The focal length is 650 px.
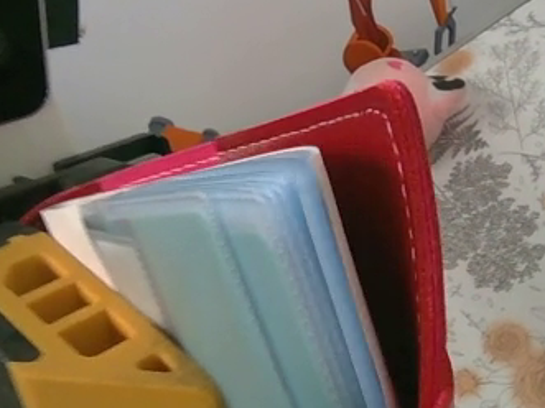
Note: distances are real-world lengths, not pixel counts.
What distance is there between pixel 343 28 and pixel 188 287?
62.6 cm

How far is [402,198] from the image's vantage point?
9.8 cm

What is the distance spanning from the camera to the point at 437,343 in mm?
88

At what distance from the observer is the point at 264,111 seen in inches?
28.93

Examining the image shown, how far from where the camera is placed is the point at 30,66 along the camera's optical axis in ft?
0.563

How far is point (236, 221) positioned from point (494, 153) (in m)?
0.467

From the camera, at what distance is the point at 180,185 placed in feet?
0.380

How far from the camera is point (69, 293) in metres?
0.146

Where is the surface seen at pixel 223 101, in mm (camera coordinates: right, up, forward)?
(-51, 110, 716)

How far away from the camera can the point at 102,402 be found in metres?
0.128

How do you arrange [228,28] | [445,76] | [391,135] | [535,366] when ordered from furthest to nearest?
[228,28] > [445,76] > [535,366] > [391,135]

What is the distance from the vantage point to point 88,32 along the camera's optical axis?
645 mm

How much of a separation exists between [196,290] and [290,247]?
0.031 m

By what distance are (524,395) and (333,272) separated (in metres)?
0.330

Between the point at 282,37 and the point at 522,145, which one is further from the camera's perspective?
the point at 282,37

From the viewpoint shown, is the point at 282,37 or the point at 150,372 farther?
the point at 282,37

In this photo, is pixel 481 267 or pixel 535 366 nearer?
pixel 535 366

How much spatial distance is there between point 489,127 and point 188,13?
0.314 meters

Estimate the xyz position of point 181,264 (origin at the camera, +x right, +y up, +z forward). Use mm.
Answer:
(-16, -11, 120)

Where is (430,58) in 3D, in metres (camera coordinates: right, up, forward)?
(0.186, 0.172, 0.751)

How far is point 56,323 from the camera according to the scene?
0.453 ft

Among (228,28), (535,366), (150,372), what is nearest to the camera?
(150,372)

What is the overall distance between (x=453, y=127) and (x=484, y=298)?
7.67 inches
